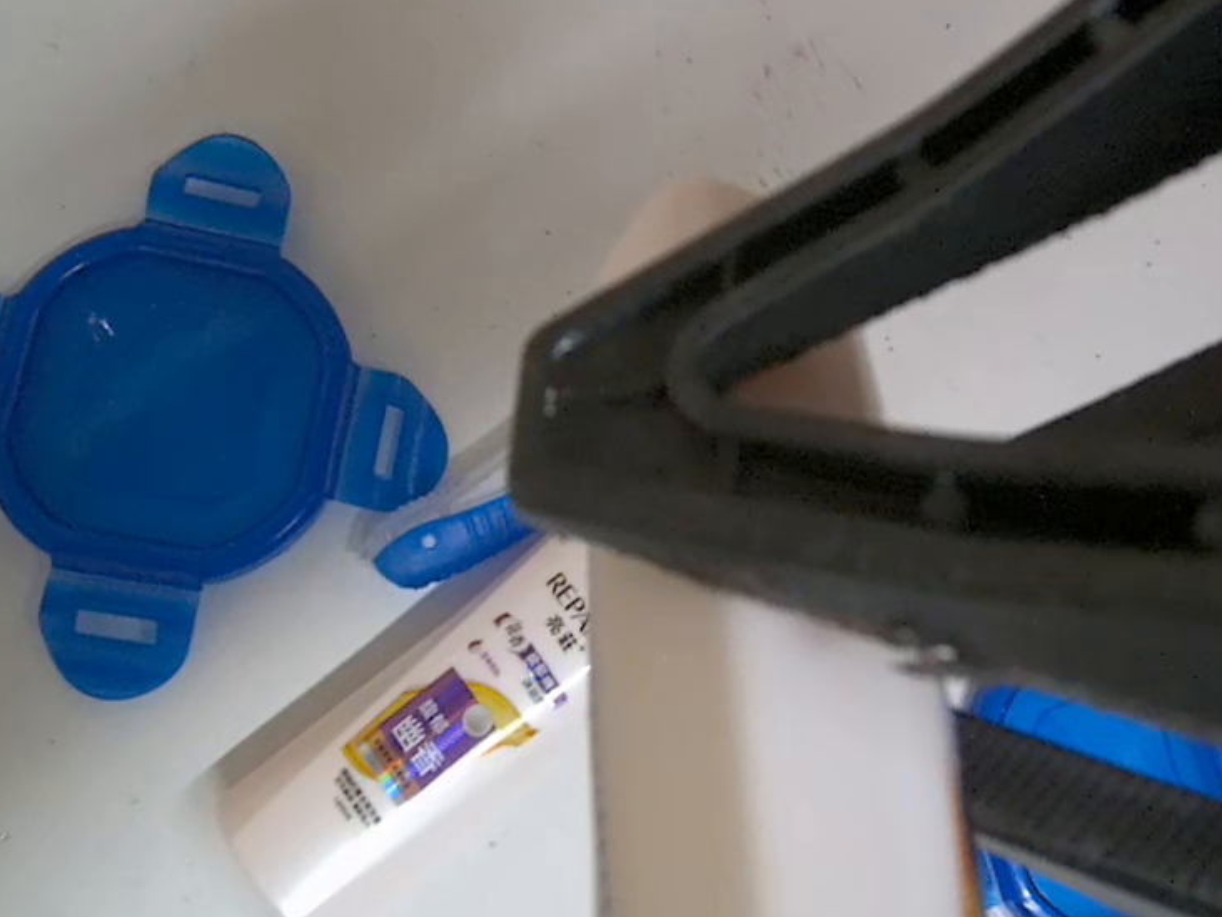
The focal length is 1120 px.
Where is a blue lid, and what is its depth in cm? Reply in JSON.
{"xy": [166, 405], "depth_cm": 26.7}
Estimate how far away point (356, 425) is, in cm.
28.0
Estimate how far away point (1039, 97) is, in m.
0.081
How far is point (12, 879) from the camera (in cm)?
24.4
